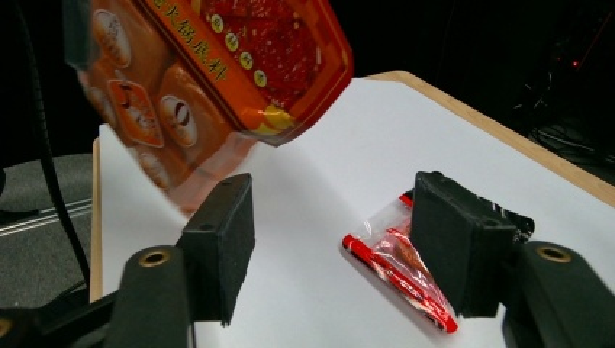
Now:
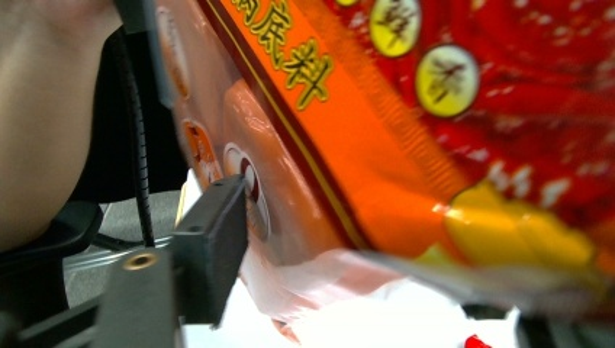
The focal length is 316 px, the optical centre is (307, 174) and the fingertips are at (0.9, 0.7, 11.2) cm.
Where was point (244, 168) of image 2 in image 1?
[178, 109]
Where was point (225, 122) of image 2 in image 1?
[164, 84]
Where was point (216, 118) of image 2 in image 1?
[155, 81]
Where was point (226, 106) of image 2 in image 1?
[168, 76]
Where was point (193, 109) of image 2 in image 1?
[129, 74]
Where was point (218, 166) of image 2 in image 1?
[152, 108]
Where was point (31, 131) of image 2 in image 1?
out of view
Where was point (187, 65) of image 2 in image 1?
[129, 49]
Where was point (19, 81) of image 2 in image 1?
out of view
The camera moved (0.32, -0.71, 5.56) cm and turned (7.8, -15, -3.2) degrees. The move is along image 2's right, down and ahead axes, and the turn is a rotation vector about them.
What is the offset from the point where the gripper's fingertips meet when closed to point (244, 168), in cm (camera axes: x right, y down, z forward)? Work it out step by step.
In image 1: (178, 109)
Lens distortion: small
With the camera's turn undone = (178, 109) rotated by (-7.8, 15, 3.2) degrees = (271, 152)
Shift in x = 271 - 244 = 27 px
Pixels from centre = 271 - 307 = -36 px
Depth = (focal length * move right - pixels from centre * move ahead) / shift = (316 * 0.32 - (-36) * 5.56) / 27 = (101.12 - (-200.16)) / 27 = 301.28 / 27 = 11.2 cm
Right of the camera = (x - centre x) * depth / focal length = (244 - 307) * 11.2 / 316 = -2.2 cm
Down from the camera = (y - centre y) * depth / focal length = (168 - 174) * 11.2 / 316 = -0.2 cm
From the fingertips = (right, down, depth) - fingertips = (-2.2, -0.2, 11.2) - (0.9, 0.7, 11.2) = (-3.1, -0.9, 0.0) cm
Between the fingers? maybe
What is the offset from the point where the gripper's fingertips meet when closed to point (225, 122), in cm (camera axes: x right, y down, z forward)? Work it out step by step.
In image 1: (164, 84)
Lens distortion: small
With the camera's turn undone = (164, 84) rotated by (-7.8, 15, 3.2) degrees = (261, 129)
Shift in x = 261 - 225 = 36 px
Pixels from centre = 261 - 307 = -46 px
Depth = (focal length * move right - pixels from centre * move ahead) / shift = (316 * 0.32 - (-46) * 5.56) / 36 = (101.12 - (-255.76)) / 36 = 356.88 / 36 = 9.9 cm
Right of the camera = (x - centre x) * depth / focal length = (225 - 307) * 9.9 / 316 = -2.6 cm
Down from the camera = (y - centre y) * depth / focal length = (122 - 174) * 9.9 / 316 = -1.6 cm
From the fingertips = (right, down, depth) - fingertips = (-2.6, -1.6, 9.9) - (0.9, 0.7, 11.2) = (-3.5, -2.3, -1.3) cm
Between the fingers? no
